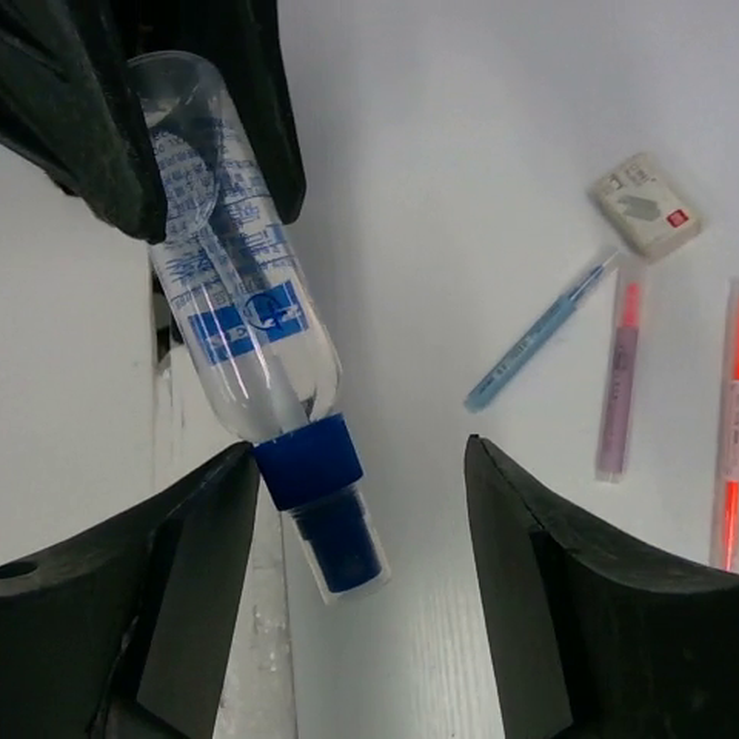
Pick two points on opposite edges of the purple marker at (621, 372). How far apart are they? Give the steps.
Real size ≈ 11.3 cm
Edge pixels: (608, 481), (634, 269)
Size in the image = √((634 − 608)² + (481 − 269)²) = 214 px
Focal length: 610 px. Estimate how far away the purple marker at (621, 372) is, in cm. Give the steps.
Depth = focal length × real size / size in the image = 610 × 11.3 / 214 = 32.2 cm
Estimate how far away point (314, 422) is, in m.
0.135
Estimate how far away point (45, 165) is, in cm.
14.5
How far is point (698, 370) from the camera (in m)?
0.299
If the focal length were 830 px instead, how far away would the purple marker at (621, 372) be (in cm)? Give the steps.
Depth = focal length × real size / size in the image = 830 × 11.3 / 214 = 43.8 cm
